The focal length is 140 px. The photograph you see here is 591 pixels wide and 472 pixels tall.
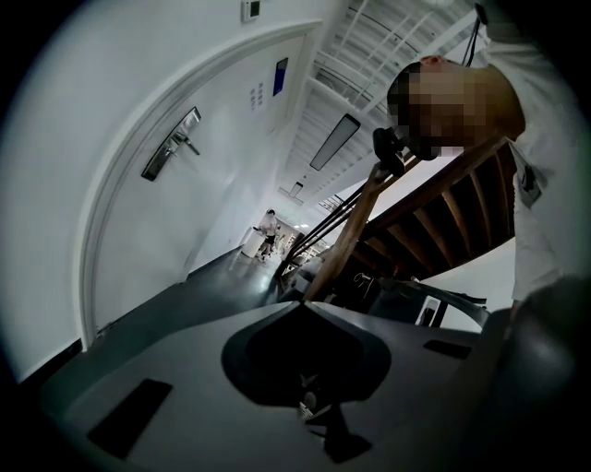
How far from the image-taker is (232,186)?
1213mm

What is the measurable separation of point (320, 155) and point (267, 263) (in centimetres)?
342.2

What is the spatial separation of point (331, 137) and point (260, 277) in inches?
107.24

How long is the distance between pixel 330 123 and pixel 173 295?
8.592 ft

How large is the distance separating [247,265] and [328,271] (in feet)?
7.18

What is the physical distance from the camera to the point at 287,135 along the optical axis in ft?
5.63

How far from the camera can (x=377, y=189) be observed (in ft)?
4.48

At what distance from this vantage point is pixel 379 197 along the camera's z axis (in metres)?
1.38

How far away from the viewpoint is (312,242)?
7.722 ft

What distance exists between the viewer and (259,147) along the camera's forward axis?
1209mm

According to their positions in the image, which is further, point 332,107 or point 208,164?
point 332,107

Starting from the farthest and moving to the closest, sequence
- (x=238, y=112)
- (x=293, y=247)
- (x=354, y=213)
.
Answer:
(x=293, y=247) > (x=354, y=213) > (x=238, y=112)

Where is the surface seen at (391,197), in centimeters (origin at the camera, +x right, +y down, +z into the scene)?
(93.0, -37.2, 121.1)

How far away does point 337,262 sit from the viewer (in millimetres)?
1337

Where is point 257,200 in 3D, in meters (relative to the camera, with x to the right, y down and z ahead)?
(-0.784, -0.685, 2.651)

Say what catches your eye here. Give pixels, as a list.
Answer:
- wooden staircase (435, 211)
- distant person (269, 225)

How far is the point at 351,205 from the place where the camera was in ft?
5.92

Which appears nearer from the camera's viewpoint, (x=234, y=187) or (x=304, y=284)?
(x=234, y=187)
